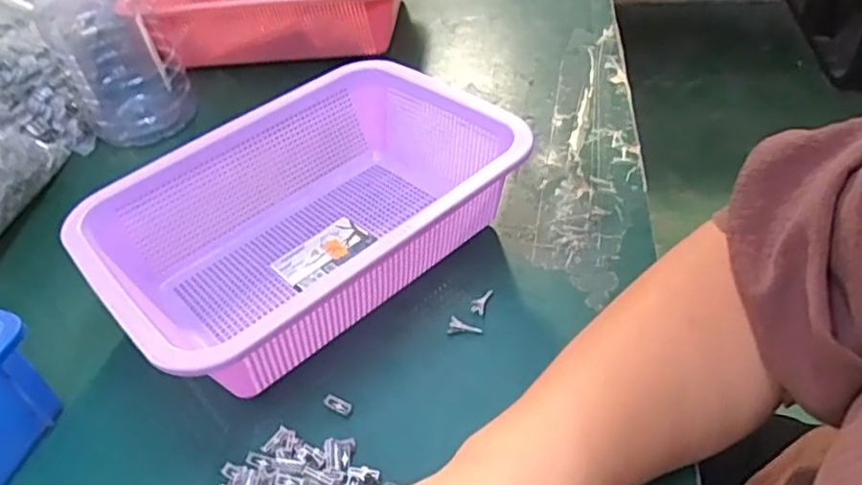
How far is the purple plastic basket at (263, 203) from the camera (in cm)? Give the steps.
Endpoints: (135, 347), (479, 98)
Physical span ≈ 28.7 cm
Span in pixels = √((479 - 135)² + (347 - 98)²) = 425 px
Focal length ≈ 640 px
Distance from the camera = focal length · physical span / span in pixels = 640 · 28.7 / 425 = 43.2 cm
